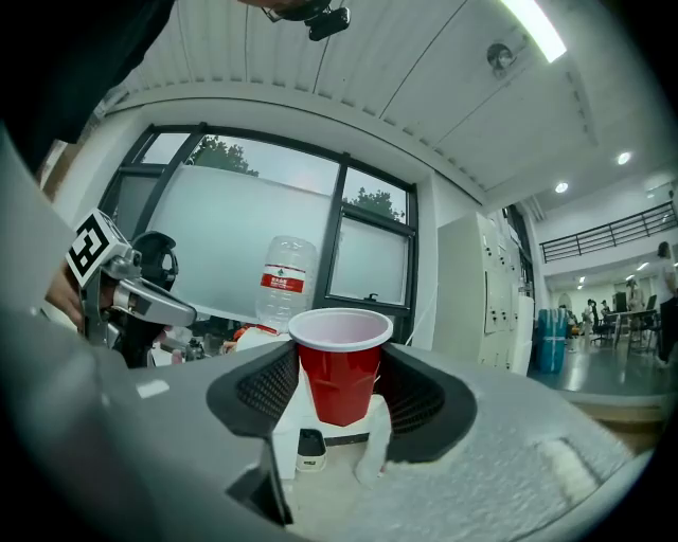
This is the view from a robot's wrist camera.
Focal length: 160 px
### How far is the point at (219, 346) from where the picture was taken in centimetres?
111.0 cm.

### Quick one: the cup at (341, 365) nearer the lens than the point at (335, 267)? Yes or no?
Yes.

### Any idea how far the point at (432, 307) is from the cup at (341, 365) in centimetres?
138.3 cm.

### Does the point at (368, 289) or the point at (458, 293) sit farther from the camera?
The point at (368, 289).

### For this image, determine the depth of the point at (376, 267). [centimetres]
144.7 cm.

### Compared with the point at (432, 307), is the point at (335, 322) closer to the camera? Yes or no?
Yes.

